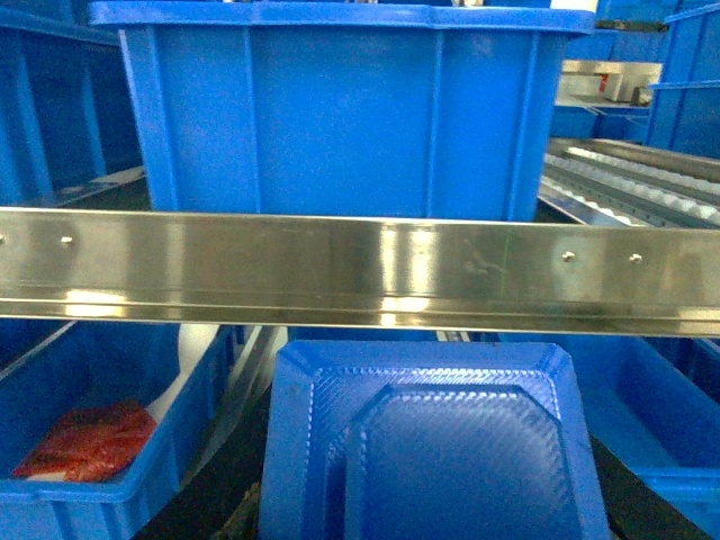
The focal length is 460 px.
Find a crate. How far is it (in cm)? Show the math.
Location: (278, 107)
Edge pixels: (134, 103), (550, 114)
Apparent span = sqrt((550 - 134)^2 + (114 - 103)^2) = 416 px
Real span: about 30.1 cm
Distance from the camera = focal length * real span / apparent span = 460 * 30.1 / 416 = 33.3 cm
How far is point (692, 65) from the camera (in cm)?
104.1
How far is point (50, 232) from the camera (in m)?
0.355
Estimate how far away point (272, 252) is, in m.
0.359
